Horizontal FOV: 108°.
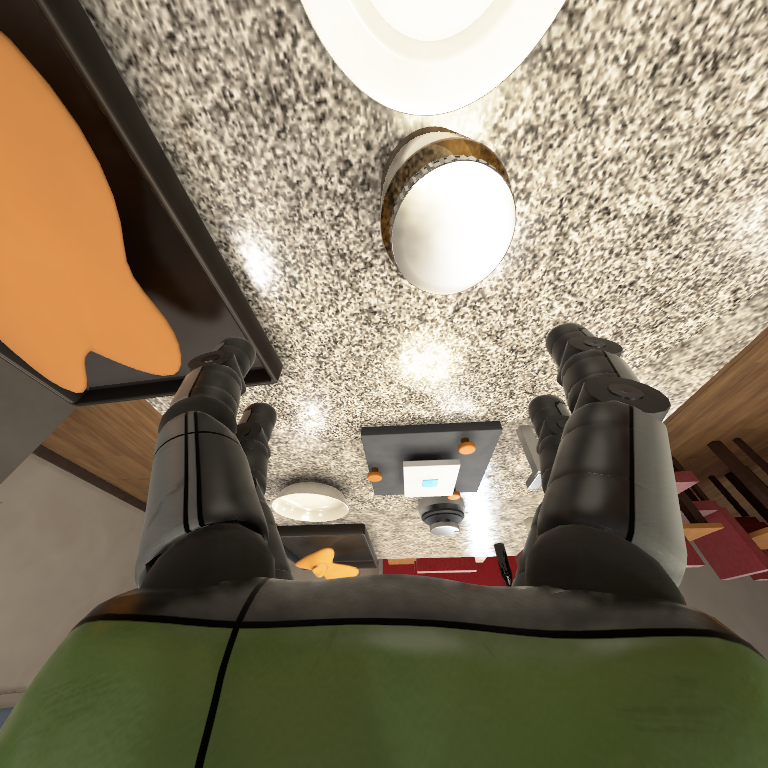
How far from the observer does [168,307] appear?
46.3 centimetres

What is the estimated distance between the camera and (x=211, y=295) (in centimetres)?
44.8

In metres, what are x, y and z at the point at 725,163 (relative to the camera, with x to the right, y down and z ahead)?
(0.418, -0.270, 0.337)

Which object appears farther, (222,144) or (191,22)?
(222,144)

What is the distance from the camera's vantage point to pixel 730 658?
0.081 feet

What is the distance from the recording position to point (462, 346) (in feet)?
1.761

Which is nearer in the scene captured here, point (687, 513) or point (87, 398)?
point (87, 398)

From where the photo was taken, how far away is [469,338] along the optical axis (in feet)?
1.716

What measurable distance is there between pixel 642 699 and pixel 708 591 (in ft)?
19.999

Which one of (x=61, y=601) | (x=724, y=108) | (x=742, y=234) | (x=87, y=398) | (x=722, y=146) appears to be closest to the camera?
(x=724, y=108)

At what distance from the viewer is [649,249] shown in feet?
1.341

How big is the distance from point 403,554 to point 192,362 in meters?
1.910

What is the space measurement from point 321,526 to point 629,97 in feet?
4.847

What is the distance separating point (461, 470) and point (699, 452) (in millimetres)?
3413

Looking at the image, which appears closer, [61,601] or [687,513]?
[687,513]

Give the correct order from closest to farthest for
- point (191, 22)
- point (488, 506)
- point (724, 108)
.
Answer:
point (191, 22)
point (724, 108)
point (488, 506)

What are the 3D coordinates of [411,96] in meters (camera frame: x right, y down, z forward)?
(0.028, -0.296, 0.283)

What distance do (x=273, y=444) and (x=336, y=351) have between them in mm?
405

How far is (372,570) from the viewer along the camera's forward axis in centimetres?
398.2

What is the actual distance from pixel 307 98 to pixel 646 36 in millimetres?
339

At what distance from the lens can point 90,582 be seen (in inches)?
113.10

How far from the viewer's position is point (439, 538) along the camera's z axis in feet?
4.759

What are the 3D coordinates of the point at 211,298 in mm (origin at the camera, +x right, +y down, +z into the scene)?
(-284, -141, 452)
